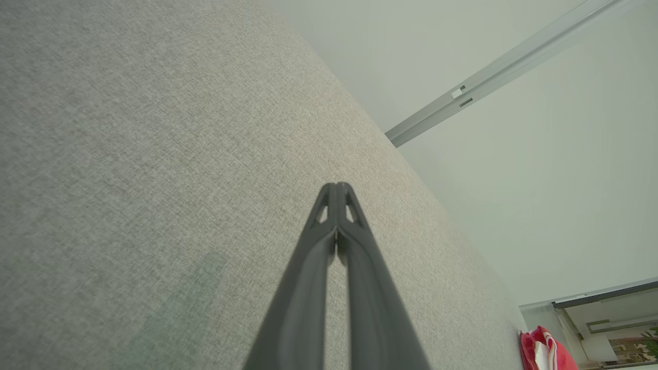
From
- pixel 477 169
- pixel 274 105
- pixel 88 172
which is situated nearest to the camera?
pixel 88 172

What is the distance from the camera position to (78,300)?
0.096 metres

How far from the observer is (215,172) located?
0.525ft

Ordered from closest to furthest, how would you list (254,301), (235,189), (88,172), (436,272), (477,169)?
(88,172), (254,301), (235,189), (436,272), (477,169)

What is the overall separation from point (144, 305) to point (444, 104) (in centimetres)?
73.4

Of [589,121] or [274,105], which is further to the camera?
[589,121]

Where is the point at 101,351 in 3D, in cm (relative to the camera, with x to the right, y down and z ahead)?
(-9.5, 7.4, 9.5)

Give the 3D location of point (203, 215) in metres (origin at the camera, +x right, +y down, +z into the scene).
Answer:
(-0.074, 0.024, 0.144)

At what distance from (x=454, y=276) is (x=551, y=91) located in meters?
0.567

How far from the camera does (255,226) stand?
164mm

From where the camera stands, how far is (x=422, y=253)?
0.303m

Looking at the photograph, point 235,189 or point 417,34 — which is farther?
point 417,34

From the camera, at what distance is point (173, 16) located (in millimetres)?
196

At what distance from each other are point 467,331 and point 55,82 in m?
0.429

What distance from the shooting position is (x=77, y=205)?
0.352 ft

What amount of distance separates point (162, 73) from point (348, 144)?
0.194m

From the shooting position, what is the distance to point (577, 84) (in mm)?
575

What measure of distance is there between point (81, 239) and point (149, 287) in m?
0.036

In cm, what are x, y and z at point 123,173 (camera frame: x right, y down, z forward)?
(-10.7, 0.0, 12.5)

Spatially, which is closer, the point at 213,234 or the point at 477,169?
the point at 213,234

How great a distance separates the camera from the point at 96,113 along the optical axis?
12.7 cm

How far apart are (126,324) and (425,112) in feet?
2.422

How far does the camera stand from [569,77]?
1.876 feet
